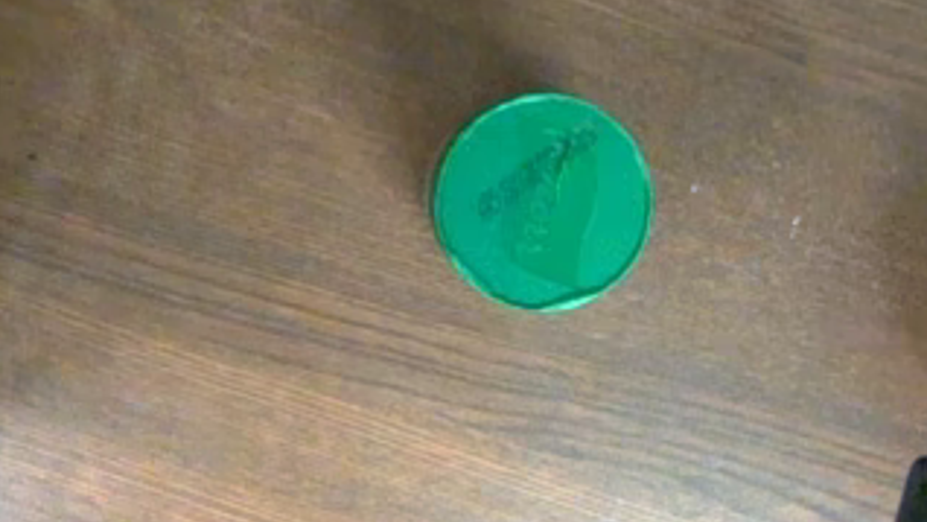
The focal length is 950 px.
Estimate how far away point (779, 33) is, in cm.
37.1
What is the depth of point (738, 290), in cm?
37.1
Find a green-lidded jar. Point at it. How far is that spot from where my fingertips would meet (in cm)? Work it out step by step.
Where the fingertips would meet: pixel (428, 518), depth ≈ 9.5 cm
Green-lidded jar: pixel (540, 196), depth ≈ 28.6 cm
Forward = object depth - fingertip depth = 28.6 - 9.5 = 19.1 cm
Right of the fingertips ≈ 3.2 cm
Down from the fingertips ≈ -3.0 cm
Distance = √(forward² + right² + down²) = √(19.1² + 3.2² + (-3.0)²) = 19.6 cm
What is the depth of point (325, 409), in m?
0.365
